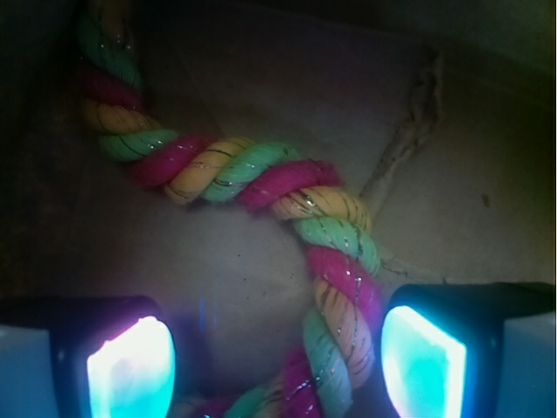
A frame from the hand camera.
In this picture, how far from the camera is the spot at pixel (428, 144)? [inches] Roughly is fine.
4
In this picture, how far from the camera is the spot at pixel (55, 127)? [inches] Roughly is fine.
4
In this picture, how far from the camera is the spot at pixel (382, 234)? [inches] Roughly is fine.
4
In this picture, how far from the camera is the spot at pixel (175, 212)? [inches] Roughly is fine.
4
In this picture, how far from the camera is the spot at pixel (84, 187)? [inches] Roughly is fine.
4
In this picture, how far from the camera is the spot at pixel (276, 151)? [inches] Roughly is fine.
3
